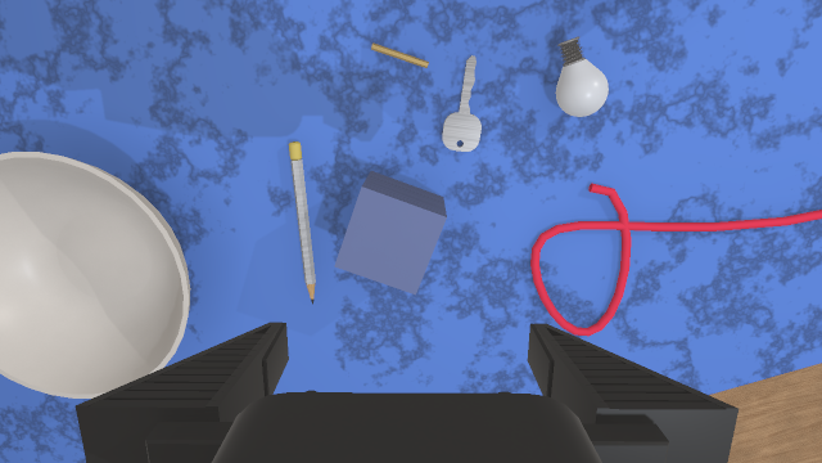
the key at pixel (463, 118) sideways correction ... Right 1.2 inches.
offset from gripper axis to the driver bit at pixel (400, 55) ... Left 0.2 inches, up 3.5 inches.
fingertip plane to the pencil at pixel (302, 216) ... 6.5 inches.
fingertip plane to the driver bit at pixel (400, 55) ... 6.4 inches.
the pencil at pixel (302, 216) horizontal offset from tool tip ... Left 2.6 inches.
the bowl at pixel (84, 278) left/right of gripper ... Left.
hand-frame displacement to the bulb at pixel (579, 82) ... Right 3.5 inches, up 2.9 inches, forward 5.5 inches.
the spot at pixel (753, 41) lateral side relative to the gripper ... Right.
